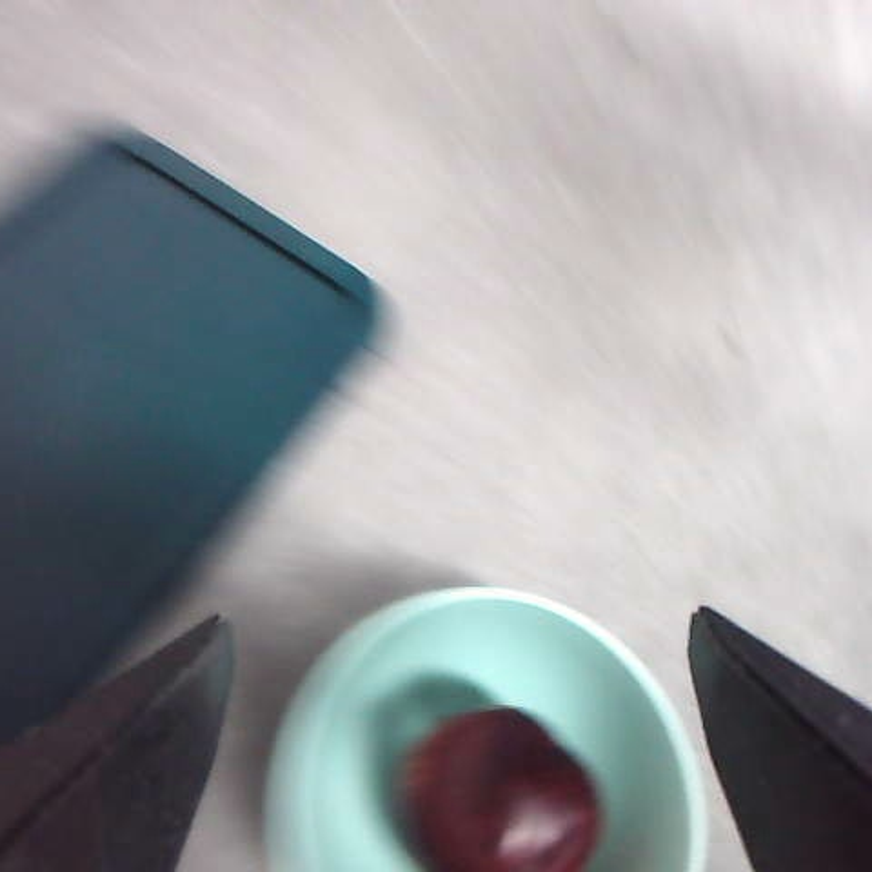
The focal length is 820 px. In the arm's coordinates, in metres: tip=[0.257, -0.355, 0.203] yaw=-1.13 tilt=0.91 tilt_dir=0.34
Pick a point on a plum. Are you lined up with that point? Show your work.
Plum: at (504, 792)
Going straight down, the gripper lands at: (408, 788)
Error right in the image ≈ 0.026 m
Error up in the image ≈ -0.004 m
Image right, in the arm's axes = (cos(yaw), sin(yaw)) = (cos(-1.13), sin(-1.13)) = (0.427, -0.904)
Image up, in the arm's axes = (-sin(yaw), cos(yaw)) = (0.904, 0.427)
Move = error right * image right + error up * image up = 0.026 * (0.427, -0.904) + (-0.004) * (0.904, 0.427) = (0.007, -0.025) m
Goal = tip + move = (0.257, -0.355) + (0.007, -0.025) = (0.264, -0.380) m
Distance to move = sqrt(0.007^2 + (-0.025)^2) = 0.026 m
Lined up (within 0.02 m)? 0.026 >= 0.02, so no
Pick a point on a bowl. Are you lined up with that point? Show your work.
Bowl: at (344, 729)
Going straight down, the gripper lands at: (408, 788)
Error right in the image ≈ -0.021 m
Error up in the image ≈ 0.022 m
Image right, in the arm's axes = (cos(yaw), sin(yaw)) = (cos(-1.13), sin(-1.13)) = (0.427, -0.904)
Image up, in the arm's axes = (-sin(yaw), cos(yaw)) = (0.904, 0.427)
Move = error right * image right + error up * image up = -0.021 * (0.427, -0.904) + 0.022 * (0.904, 0.427) = (0.011, 0.028) m
Goal = tip + move = (0.257, -0.355) + (0.011, 0.028) = (0.268, -0.327) m
Distance to move = sqrt(0.011^2 + 0.028^2) = 0.030 m
Lined up (within 0.02 m)? 0.030 >= 0.02, so no
